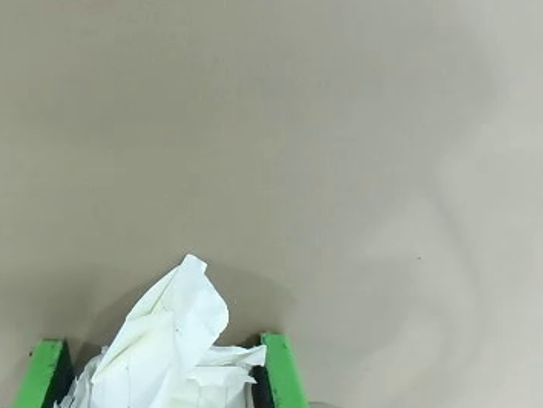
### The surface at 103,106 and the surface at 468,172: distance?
The estimated distance from the surface at 468,172 to the surface at 103,106 is 8.9 centimeters.

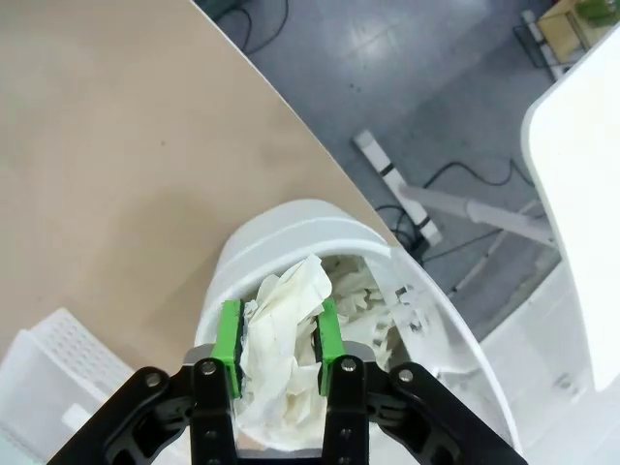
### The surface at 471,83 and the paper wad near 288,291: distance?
The estimated distance from the paper wad near 288,291 to the surface at 471,83 is 136.8 centimeters.

